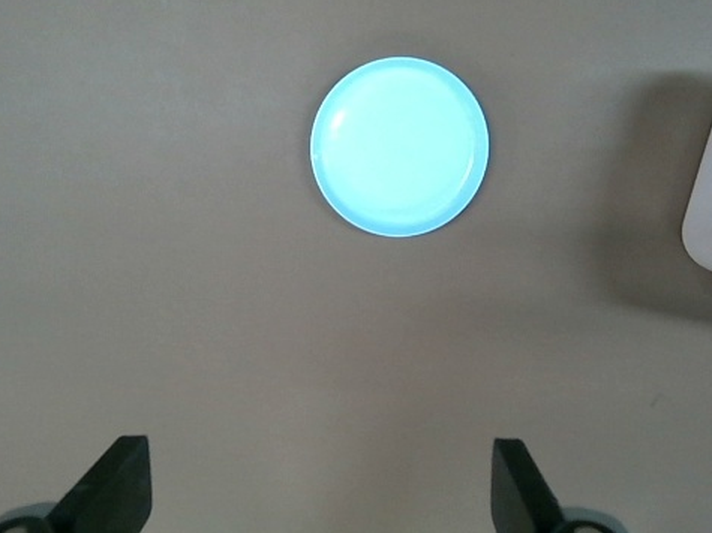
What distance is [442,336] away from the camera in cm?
66.1

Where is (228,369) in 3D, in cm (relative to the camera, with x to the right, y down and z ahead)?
(-14.8, 11.9, 68.0)

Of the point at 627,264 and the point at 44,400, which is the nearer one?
the point at 627,264

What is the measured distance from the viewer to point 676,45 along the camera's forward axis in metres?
0.588

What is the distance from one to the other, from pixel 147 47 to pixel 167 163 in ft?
0.408

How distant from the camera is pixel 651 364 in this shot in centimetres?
65.8

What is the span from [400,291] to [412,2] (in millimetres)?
307

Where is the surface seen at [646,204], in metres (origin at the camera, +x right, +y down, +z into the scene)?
(0.314, -0.067, 0.622)

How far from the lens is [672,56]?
59.0cm

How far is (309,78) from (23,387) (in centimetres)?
49.7

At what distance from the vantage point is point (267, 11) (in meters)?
0.598

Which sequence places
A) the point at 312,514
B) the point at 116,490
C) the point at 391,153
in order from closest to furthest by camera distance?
the point at 116,490 → the point at 391,153 → the point at 312,514

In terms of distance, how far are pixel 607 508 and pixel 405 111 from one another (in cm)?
52.4

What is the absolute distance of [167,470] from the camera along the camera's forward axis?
710 millimetres

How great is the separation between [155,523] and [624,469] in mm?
572

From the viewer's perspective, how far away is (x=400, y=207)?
628mm

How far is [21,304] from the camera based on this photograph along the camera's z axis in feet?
2.212

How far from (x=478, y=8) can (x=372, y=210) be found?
9.28 inches

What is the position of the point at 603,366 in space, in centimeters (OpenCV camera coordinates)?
(28.1, 11.3, 66.0)

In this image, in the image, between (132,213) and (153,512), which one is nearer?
(132,213)

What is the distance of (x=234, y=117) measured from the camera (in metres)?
0.622

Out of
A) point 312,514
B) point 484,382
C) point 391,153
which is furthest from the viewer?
point 312,514

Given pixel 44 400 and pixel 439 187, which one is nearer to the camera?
pixel 439 187
